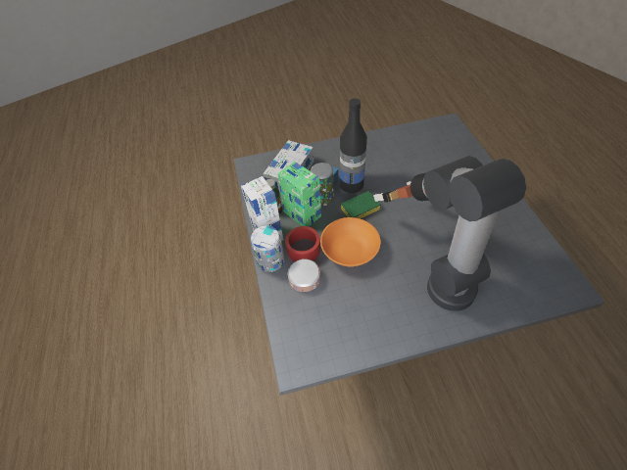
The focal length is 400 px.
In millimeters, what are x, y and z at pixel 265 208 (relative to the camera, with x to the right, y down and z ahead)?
(-122, -68, 998)

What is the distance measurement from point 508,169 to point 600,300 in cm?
52.5

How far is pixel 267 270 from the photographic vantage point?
1063 mm

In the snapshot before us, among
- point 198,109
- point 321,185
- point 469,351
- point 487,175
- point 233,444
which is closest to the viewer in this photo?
point 487,175

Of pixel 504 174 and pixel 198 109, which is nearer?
pixel 504 174

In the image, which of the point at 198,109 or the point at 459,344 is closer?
the point at 459,344

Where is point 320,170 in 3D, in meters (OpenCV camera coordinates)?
(0.021, -0.183, 1.126)

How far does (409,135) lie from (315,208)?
0.496 metres

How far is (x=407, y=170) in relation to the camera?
128.1cm

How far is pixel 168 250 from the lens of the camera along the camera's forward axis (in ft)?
6.463

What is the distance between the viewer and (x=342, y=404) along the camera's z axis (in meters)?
1.493

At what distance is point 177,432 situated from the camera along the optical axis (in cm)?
146.4

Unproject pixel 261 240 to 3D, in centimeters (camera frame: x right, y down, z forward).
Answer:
(-13.2, 1.4, 99.7)

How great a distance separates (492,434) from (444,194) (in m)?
1.048

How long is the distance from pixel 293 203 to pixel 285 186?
0.183ft

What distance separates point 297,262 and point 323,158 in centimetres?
44.9

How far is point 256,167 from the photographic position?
4.344 feet

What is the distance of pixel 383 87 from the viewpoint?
2713 mm

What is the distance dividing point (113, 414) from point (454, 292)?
4.477 ft

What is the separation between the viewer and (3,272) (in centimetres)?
193.7

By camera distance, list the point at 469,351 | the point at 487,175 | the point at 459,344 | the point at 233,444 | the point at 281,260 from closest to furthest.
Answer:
1. the point at 487,175
2. the point at 459,344
3. the point at 281,260
4. the point at 233,444
5. the point at 469,351

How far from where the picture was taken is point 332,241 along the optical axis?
111.2 centimetres
